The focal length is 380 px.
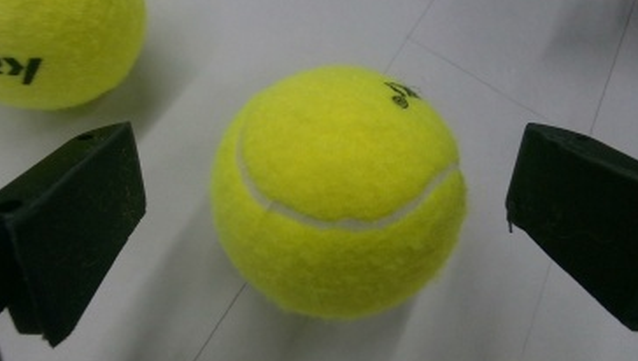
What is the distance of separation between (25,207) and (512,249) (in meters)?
0.15

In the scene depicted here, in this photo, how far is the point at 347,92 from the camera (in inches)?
3.26

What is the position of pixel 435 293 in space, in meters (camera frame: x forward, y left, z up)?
(0.136, -0.041, -0.040)

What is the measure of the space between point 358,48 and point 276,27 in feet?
0.12

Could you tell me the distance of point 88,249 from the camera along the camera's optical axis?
6.9cm

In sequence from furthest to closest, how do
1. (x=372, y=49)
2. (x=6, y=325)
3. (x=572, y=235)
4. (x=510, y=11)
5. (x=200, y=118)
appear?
(x=510, y=11), (x=372, y=49), (x=200, y=118), (x=6, y=325), (x=572, y=235)

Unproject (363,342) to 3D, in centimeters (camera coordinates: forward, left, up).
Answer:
(12.6, -1.4, -5.3)

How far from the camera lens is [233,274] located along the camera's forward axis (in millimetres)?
126

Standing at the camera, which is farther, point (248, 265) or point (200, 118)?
point (200, 118)

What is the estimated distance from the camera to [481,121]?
16.7 centimetres

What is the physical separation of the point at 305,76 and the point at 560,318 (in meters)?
0.13

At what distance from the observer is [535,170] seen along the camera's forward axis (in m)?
0.08

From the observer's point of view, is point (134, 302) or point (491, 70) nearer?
point (134, 302)

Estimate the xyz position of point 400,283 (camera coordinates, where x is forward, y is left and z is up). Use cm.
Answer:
(8.3, -1.7, -2.2)

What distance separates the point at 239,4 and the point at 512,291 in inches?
6.36

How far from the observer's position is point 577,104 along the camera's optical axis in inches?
7.14

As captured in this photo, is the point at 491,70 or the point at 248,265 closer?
the point at 248,265

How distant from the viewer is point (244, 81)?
0.15 metres

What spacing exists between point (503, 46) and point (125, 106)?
174 mm

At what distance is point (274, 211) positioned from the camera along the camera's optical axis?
3.05 inches

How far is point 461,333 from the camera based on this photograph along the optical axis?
0.436 ft

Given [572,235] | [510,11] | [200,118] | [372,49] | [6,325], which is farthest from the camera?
[510,11]

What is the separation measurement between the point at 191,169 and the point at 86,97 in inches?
1.60
